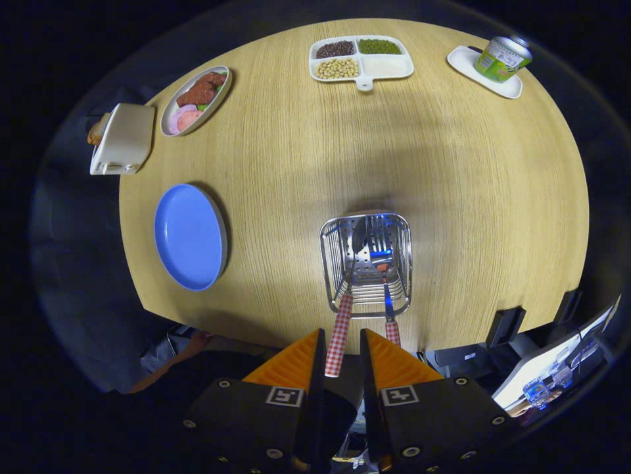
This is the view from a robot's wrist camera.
(1) 3.3 centimetres: is point (306,378) farther than that from the camera?
Solution: yes
(2) Camera-to-point (363,255) range? Tell me briefly.
Solution: Approximately 25.2 centimetres.
(3) Is point (374,217) out past 50 centimetres from the camera?
Solution: no
(4) How far away from the viewer does point (479,249) sit? Answer in a sentence.
Solution: The camera is 21.7 centimetres from point (479,249).
(5) What's nearer the camera in this picture, point (528,252) or point (484,334)? Tell me briefly.
Solution: Should be point (528,252).
(6) Using depth, how far is point (484,334) from point (479,249)? Answer in a sentence.
Solution: That's roughly 17.4 centimetres.
